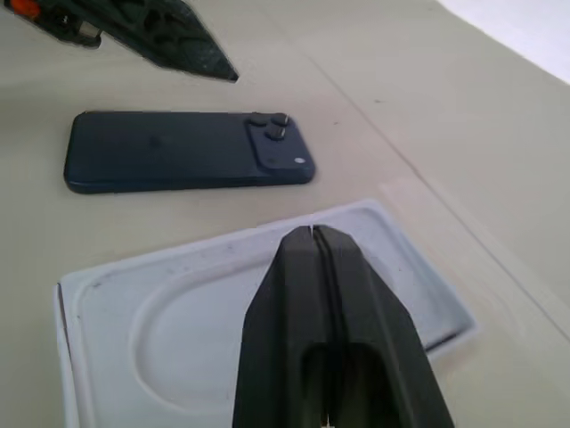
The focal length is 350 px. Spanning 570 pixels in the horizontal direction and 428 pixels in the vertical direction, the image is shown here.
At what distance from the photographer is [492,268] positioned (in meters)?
0.226

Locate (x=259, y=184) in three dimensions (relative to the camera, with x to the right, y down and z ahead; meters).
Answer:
(-0.014, -0.020, 0.242)

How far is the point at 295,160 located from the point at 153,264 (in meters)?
0.125

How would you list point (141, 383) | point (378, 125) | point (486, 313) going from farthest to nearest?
point (378, 125), point (486, 313), point (141, 383)

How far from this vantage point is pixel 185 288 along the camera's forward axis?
0.178 metres

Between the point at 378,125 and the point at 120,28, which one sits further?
the point at 378,125

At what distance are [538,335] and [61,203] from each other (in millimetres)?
284

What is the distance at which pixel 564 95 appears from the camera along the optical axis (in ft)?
1.517

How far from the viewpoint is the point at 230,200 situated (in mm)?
229

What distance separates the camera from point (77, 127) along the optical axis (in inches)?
9.49

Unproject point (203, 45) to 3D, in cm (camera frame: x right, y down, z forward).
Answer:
(-3.6, -8.0, 16.5)

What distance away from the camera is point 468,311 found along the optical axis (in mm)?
198

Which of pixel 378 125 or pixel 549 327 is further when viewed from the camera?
pixel 378 125

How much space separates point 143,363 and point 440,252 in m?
0.184

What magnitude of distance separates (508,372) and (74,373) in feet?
0.670

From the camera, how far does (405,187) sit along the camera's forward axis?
0.270 meters

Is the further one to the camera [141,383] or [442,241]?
[442,241]

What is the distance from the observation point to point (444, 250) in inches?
9.07

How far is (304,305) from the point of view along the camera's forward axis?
0.063m

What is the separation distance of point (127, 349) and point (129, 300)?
2.4 centimetres

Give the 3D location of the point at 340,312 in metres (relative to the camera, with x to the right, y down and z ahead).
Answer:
(0.011, 0.017, 0.062)

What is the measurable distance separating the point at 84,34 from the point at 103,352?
0.510 ft

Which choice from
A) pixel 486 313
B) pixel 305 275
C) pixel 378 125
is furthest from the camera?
pixel 378 125
